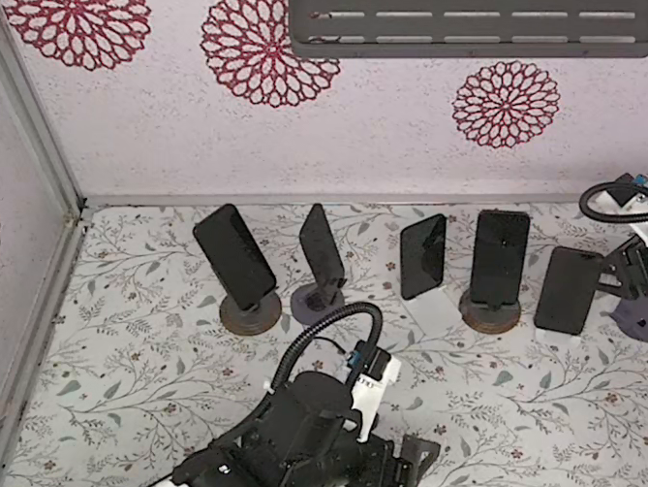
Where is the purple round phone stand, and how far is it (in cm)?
(308, 302), 108.9 cm
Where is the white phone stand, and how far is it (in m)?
(437, 316), 1.085 m
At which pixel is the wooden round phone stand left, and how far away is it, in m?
(240, 321), 1.062 m
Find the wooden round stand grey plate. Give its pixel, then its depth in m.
(489, 319), 1.081 m
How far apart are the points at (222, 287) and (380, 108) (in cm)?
38.6
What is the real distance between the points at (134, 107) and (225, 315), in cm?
36.2
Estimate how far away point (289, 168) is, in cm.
123.7
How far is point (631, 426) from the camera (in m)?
0.974
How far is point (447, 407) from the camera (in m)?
0.991
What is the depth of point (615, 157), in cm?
123.9
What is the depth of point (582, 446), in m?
0.954
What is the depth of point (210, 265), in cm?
97.9
